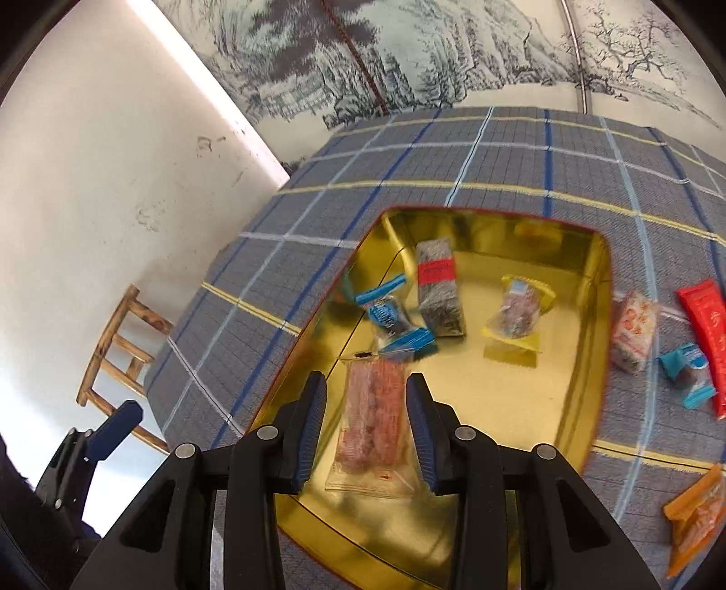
**Question:** Which object has the greater depth, point (250, 232) or point (463, 345)?
**Answer:** point (250, 232)

**Question:** Along the viewing direction, how far away is point (327, 127) (centimeters)? No need to be exact. Just the number.
**Answer:** 70

**Question:** Compute the norm of the vector from point (327, 127) to point (325, 504). (in centimeters) No need to be exact. Just the number.
**Answer:** 87

